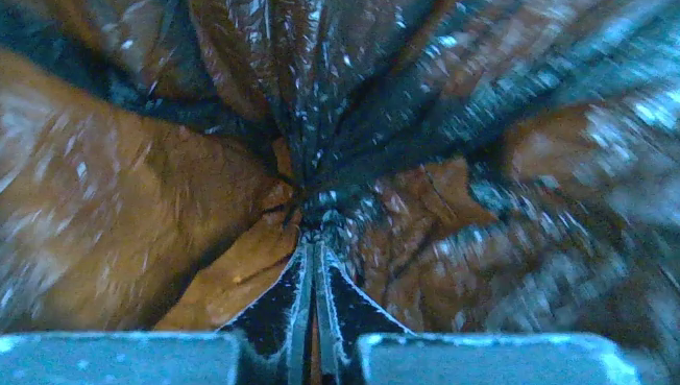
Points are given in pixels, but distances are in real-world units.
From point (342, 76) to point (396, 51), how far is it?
0.093ft

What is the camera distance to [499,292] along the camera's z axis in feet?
0.525

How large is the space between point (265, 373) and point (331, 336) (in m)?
0.037

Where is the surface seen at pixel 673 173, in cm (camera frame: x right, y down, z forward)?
(8.6, -0.5, 12.0)

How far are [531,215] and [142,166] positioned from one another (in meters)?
0.138

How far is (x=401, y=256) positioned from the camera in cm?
21.7

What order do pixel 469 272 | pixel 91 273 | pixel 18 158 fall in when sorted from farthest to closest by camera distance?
pixel 469 272
pixel 91 273
pixel 18 158

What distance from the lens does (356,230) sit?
0.822 feet

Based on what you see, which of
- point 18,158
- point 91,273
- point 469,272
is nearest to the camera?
point 18,158

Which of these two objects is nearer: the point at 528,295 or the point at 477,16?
the point at 477,16

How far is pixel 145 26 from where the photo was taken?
10.8 cm

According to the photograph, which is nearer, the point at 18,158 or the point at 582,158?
the point at 18,158

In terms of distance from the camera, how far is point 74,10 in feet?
0.315

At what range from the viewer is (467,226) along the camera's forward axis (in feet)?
0.598

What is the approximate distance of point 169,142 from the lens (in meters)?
0.164

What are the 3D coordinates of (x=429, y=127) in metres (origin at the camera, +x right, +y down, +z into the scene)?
(0.032, -0.023, 0.165)

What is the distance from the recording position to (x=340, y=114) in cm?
18.7

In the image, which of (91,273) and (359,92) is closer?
(91,273)

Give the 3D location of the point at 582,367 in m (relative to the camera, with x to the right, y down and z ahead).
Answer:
(0.018, 0.013, 0.033)

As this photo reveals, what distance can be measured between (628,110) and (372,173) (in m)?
0.101

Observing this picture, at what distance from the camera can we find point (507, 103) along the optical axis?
0.144 m

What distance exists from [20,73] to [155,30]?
3.4 cm

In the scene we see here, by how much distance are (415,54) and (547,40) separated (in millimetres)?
38
